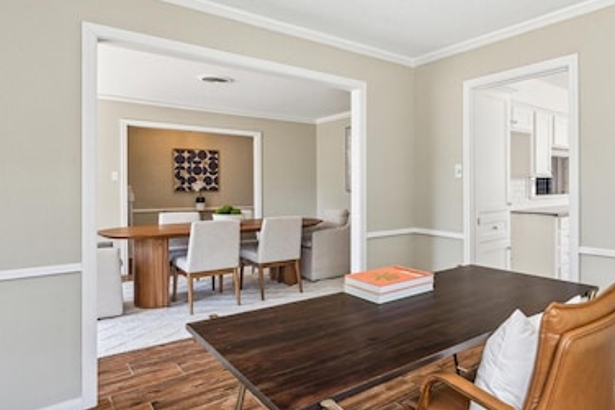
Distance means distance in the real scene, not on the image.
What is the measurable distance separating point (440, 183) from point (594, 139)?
1386 millimetres

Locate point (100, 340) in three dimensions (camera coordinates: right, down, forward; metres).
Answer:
(-1.54, 1.05, 3.61)

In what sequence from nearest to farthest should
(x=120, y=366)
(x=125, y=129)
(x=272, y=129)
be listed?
(x=120, y=366), (x=125, y=129), (x=272, y=129)

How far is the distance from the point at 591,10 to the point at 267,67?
7.34 feet

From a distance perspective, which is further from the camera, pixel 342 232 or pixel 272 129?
pixel 272 129

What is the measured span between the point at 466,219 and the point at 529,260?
1.27 metres

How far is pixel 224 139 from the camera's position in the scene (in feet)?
27.5

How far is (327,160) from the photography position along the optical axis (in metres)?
7.61

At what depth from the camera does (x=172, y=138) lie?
8.00 meters

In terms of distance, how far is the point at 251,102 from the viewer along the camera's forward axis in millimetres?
6256

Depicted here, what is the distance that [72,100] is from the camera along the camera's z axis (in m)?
2.46

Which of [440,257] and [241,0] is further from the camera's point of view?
[440,257]

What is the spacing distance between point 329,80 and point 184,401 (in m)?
2.43

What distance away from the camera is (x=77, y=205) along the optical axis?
2.50 meters

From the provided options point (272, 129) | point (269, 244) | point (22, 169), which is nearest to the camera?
point (22, 169)

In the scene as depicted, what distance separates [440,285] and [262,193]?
222 inches

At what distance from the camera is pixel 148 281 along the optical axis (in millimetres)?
4477

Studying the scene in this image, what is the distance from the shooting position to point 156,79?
5071 mm

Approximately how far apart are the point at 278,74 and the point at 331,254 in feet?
9.06

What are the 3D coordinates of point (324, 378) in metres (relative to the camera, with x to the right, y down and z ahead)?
(0.06, 0.46, 1.10)

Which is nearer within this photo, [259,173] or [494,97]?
[494,97]

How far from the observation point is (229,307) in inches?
170

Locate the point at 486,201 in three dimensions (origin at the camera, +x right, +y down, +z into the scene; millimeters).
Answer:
(1654, -32, 3449)
